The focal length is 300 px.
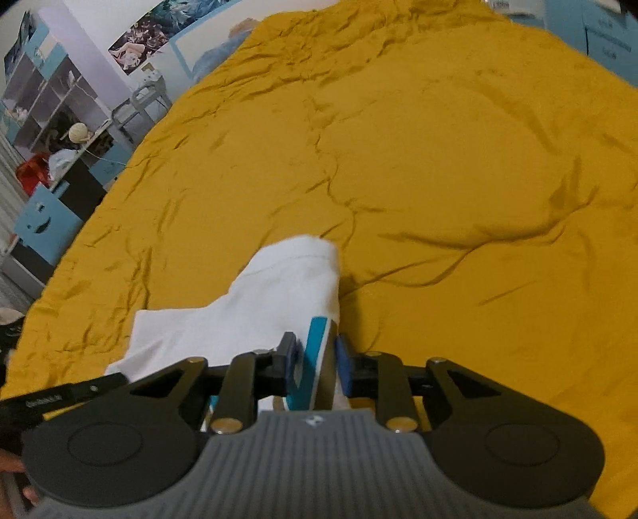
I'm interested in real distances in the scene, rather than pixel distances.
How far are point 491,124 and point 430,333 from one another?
258 mm

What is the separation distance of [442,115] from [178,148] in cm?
75.2

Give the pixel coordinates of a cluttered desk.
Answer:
(60, 152)

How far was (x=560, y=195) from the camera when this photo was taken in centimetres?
18.4

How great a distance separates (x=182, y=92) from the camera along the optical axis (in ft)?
5.12

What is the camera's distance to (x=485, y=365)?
0.501 feet

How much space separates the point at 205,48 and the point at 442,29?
4.627ft

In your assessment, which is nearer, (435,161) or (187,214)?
(435,161)

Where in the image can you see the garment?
(279,288)

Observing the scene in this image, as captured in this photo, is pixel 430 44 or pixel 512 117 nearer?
pixel 512 117

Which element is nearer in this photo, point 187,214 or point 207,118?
point 187,214

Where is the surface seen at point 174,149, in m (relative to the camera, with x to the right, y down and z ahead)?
(-0.438, -0.369, 0.786)

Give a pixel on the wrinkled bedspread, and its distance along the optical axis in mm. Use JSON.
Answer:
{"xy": [439, 160], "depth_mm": 271}

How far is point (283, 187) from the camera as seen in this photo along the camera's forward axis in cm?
36.3

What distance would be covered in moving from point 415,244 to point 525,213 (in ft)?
0.32

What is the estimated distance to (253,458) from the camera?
0.155 ft

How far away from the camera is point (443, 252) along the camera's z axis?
21.1 centimetres

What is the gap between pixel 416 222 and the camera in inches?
9.43

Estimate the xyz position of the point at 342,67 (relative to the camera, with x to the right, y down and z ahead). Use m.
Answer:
(0.065, -0.508, 0.621)

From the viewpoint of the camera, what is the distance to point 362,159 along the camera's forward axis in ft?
1.08
